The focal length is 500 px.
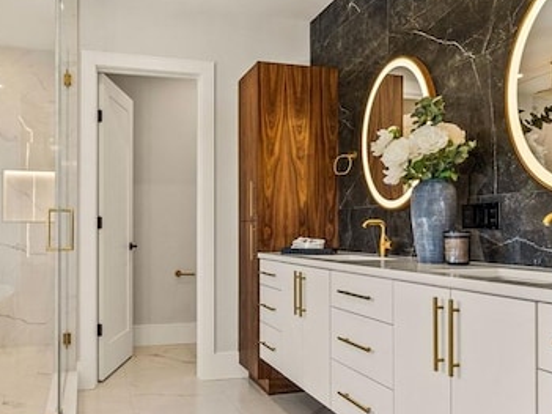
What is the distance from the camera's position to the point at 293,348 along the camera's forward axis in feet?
8.57

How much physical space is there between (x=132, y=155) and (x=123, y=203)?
579 mm

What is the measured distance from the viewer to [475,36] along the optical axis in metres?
2.26

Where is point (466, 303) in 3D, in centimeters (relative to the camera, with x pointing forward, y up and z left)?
(145, -27, -52)

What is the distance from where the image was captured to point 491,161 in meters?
2.15

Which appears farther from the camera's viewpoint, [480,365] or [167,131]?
[167,131]

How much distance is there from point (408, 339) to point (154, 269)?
3050mm

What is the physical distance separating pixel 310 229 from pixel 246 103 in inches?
37.7

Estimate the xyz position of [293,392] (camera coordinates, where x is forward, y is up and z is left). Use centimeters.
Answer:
(312, -117, -10)

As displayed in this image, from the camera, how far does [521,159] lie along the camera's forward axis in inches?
78.8

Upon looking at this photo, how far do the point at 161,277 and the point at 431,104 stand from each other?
2.90 m

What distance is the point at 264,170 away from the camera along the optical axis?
10.5 ft

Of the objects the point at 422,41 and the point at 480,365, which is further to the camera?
the point at 422,41

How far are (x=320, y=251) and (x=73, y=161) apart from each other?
1686 millimetres

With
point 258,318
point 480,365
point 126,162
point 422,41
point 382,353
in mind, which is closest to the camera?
point 480,365

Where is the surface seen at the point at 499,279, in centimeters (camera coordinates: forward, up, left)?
(147, -20, -61)

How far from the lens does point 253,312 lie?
10.5ft

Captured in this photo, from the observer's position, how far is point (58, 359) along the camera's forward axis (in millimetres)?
2690

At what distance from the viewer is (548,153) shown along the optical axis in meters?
1.91

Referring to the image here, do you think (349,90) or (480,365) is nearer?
(480,365)

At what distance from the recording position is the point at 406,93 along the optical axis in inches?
107

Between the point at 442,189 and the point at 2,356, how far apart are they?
105 inches

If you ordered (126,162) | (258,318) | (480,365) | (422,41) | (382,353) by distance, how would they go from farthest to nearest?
(126,162), (258,318), (422,41), (382,353), (480,365)
